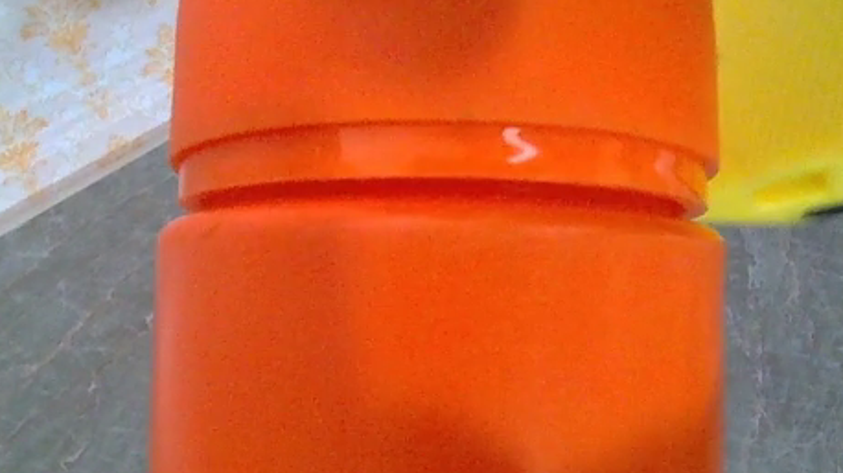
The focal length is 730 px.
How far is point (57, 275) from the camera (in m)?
0.456
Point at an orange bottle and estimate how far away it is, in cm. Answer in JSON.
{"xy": [437, 407], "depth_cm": 5.2}
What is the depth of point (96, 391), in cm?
38.6
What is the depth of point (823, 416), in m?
0.348
